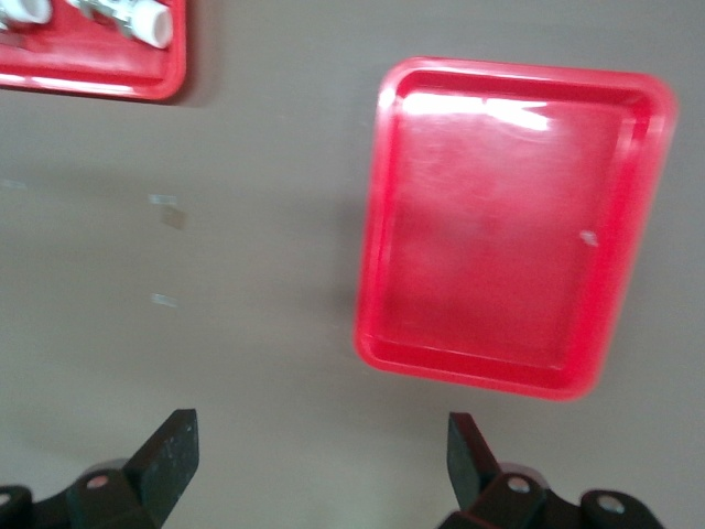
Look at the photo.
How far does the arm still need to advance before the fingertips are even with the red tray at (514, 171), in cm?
28.7
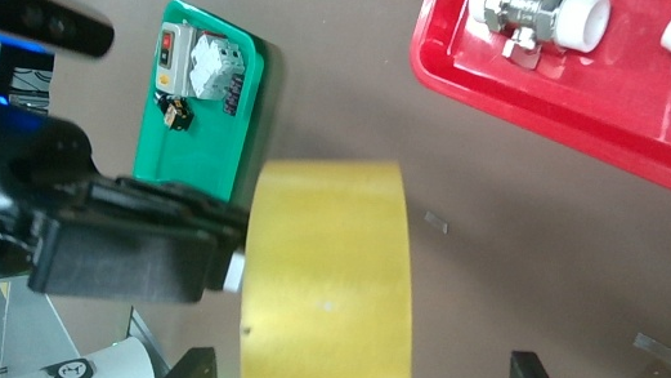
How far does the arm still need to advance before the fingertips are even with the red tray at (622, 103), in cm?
21.2
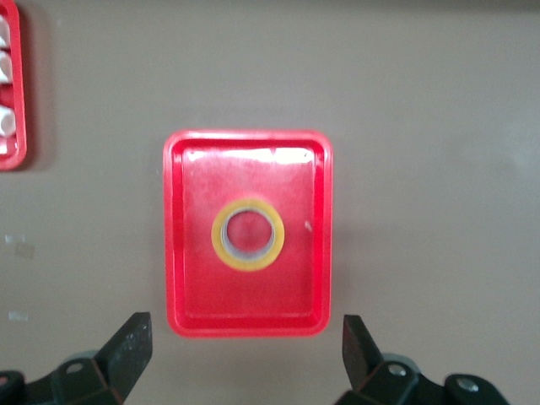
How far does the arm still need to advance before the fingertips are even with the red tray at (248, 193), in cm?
38.4
